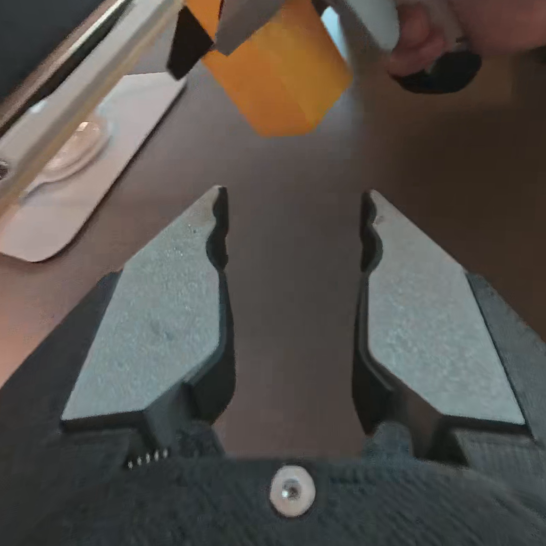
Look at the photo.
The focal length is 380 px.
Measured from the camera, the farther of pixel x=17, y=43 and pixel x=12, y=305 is pixel x=12, y=305.
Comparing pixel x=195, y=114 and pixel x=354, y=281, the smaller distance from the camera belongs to pixel x=354, y=281.
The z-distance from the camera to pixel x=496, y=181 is 19.1 centimetres.
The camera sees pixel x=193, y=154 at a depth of 30.5 centimetres.
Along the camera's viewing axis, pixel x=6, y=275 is 32.3 centimetres out.
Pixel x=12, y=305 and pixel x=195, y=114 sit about 20.8 centimetres from each other.
